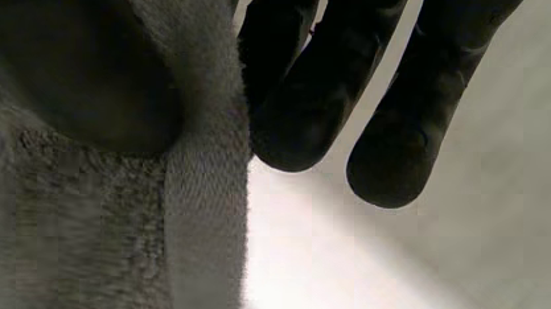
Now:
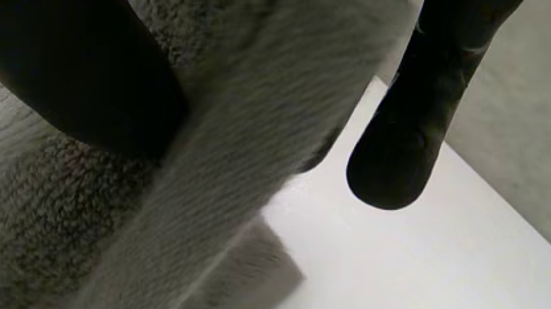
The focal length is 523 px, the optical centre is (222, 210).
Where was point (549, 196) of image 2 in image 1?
[427, 268]
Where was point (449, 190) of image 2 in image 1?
[344, 268]
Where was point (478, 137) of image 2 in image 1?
[363, 221]
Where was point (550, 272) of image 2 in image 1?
out of view
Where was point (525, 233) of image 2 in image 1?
[413, 302]
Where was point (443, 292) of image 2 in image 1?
out of view
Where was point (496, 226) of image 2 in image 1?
[387, 298]
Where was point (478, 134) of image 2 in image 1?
[363, 218]
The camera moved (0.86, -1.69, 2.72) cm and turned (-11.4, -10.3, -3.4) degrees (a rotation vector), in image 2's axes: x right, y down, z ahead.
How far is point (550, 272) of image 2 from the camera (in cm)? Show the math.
In image 1: out of view, so can't triangulate
Depth by eye ~ 50.5 cm
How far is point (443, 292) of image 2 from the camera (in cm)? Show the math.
In image 1: out of view, so can't triangulate
Depth by eye ~ 38.0 cm
